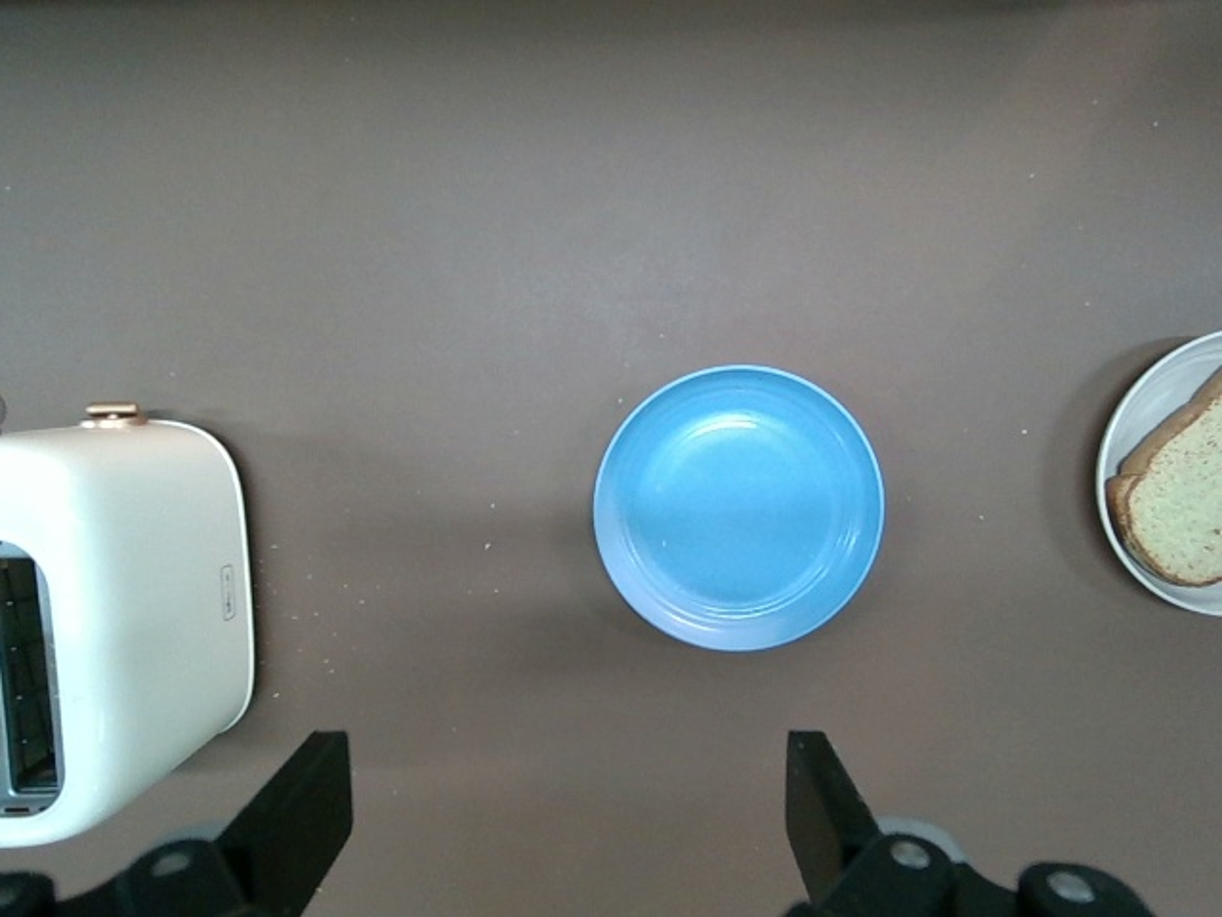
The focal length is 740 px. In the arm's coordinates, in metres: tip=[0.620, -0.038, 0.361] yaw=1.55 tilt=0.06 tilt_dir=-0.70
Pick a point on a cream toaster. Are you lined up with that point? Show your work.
Cream toaster: pixel (115, 612)
Spot straight below the gripper: (621, 488)
Error right in the picture ≈ -0.269 m
Error up in the picture ≈ -0.042 m
Picture right, in the arm's axes = (cos(yaw), sin(yaw)) = (cos(1.55), sin(1.55)) = (0.021, 1.000)
Picture up, in the arm's axes = (-sin(yaw), cos(yaw)) = (-1.000, 0.021)
Move = error right · picture right + error up · picture up = -0.269 · (0.021, 1.000) + (-0.042) · (-1.000, 0.021) = (0.036, -0.270) m
Goal = tip + move = (0.620, -0.038) + (0.036, -0.270) = (0.656, -0.308) m
Length of the move = √(0.036² + (-0.270)²) = 0.272 m
Lined up (within 0.02 m)? 0.272 ≥ 0.02, so no
